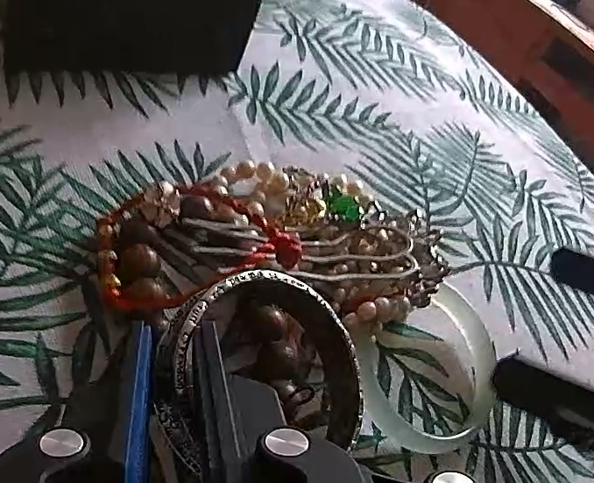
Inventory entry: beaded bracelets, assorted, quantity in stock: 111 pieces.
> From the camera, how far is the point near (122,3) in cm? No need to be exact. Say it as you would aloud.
Twenty-two centimetres.
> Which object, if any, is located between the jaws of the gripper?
The engraved, dark silver bangle
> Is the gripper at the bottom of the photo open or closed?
The gripper is partly open, with a gap visible between its jaws.
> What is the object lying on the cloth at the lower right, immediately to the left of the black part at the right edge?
It is a smooth, pale green bangle.
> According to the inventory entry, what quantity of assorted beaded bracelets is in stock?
111 pieces
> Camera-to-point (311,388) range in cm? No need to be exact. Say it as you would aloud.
Seventeen centimetres.
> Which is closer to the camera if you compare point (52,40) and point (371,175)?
Point (52,40).
